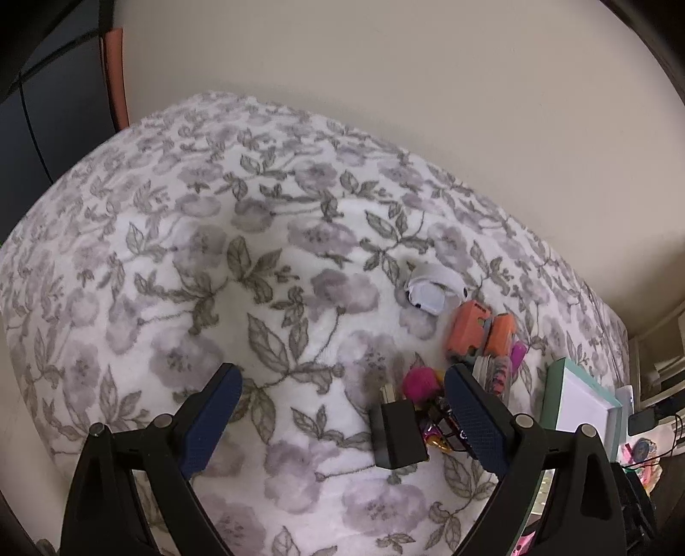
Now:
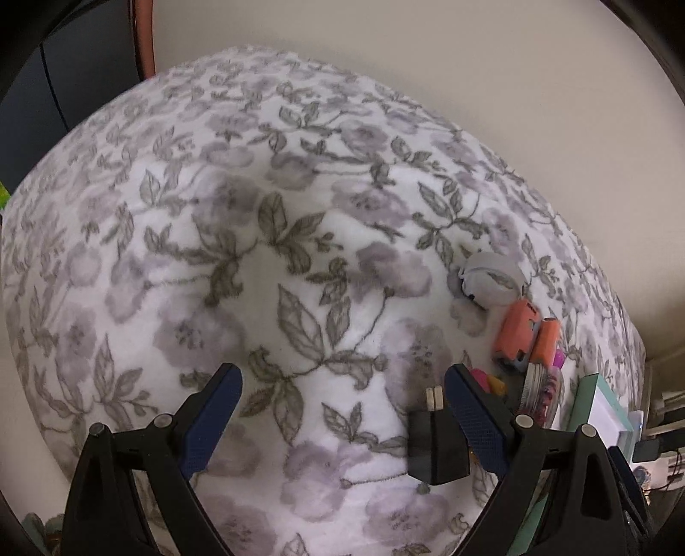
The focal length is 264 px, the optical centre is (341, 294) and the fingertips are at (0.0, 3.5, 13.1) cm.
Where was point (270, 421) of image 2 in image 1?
[249, 425]
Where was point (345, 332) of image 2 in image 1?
[305, 347]
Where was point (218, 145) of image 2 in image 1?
[189, 196]
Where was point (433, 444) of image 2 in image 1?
[387, 434]
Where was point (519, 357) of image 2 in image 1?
[471, 352]
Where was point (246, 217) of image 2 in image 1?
[217, 259]
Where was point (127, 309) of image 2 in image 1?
[125, 342]
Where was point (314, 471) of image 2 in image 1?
[291, 466]
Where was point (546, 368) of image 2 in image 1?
[495, 358]
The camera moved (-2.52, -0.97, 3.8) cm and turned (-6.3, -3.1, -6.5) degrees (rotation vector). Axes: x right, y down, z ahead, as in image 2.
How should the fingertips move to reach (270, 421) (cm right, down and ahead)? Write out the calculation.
Match in image 1: (249, 425)
Lens distortion: too large to triangulate
Estimated depth ≈ 15.6 cm
Right of the camera ≈ -4.7 cm
Down from the camera ≈ 8.4 cm
Offset = (right, down, depth) - fingertips = (-4.7, 8.4, 15.6) - (0.0, 3.5, 13.1) = (-4.7, 4.9, 2.5) cm
Between the fingers? no
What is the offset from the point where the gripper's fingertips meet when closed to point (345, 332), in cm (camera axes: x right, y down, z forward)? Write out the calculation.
Match in image 1: (305, 347)
Lens distortion: small
Corrected for the turn = (305, 347) rotated by (6.3, 3.1, 6.5) degrees = (316, 314)
Shift in x = 316 - 345 = -29 px
Pixels from centre = 316 - 341 = -25 px
Depth = (focal length * move right - pixels from centre * move ahead) / shift = (264 * (-2.52) - (-25) * 3.8) / (-29) = (-665.28 - (-95)) / (-29) = -570.28 / (-29) = 19.7 cm
Right of the camera = (x - centre x) * depth / focal length = (345 - 341) * 19.7 / 264 = 0.3 cm
Down from the camera = (y - centre y) * depth / focal length = (332 - 294) * 19.7 / 264 = 2.8 cm
Offset = (right, down, depth) - fingertips = (0.3, 2.8, 19.7) - (0.0, 3.5, 13.1) = (0.3, -0.7, 6.6) cm
Between the fingers? no
